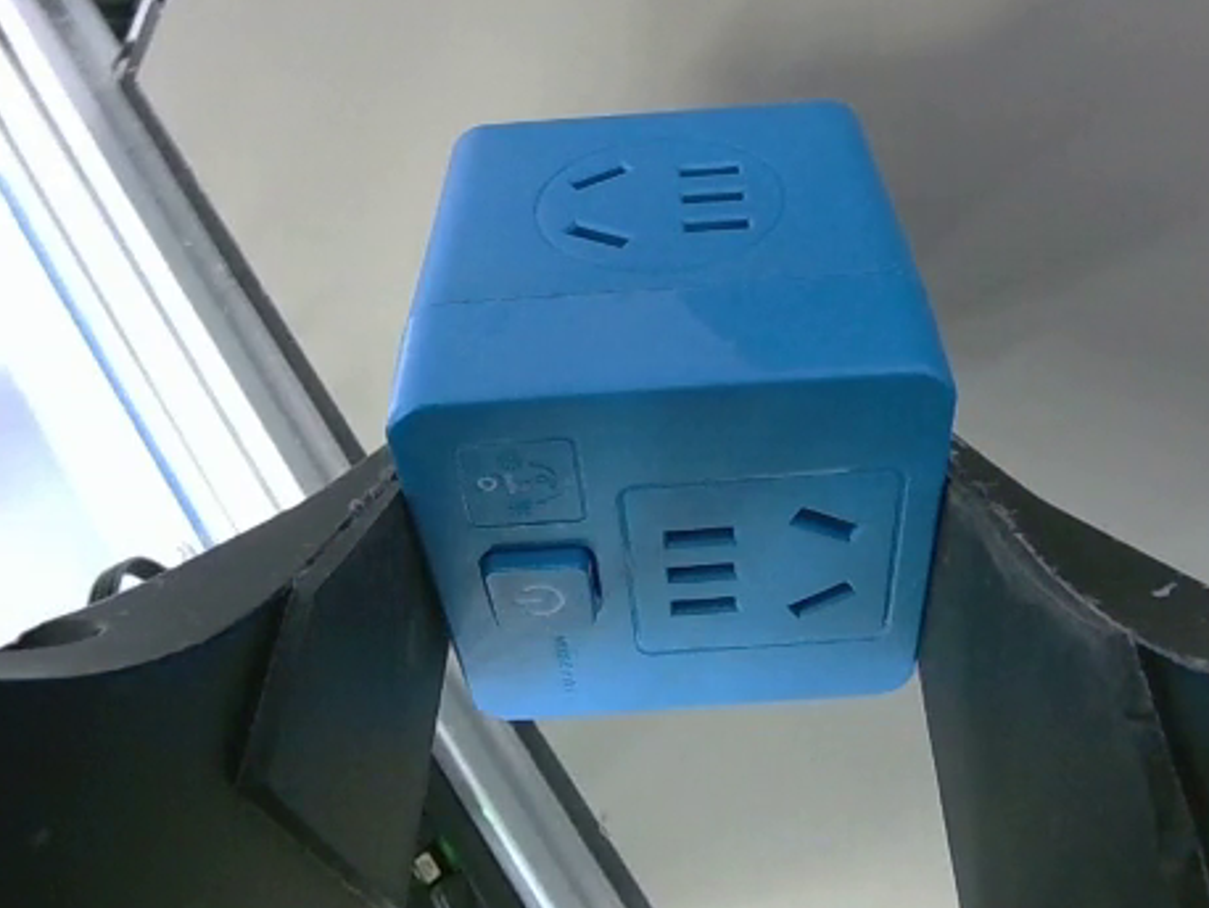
Query: What does the blue cube socket at pixel (674, 399) measure across?
a: 0.09 m b: 0.06 m
Result: b: 0.06 m
Query: Can you tell how far the blue cube socket at pixel (674, 399) is from the camera?
a: 0.06 m b: 0.10 m
Result: b: 0.10 m
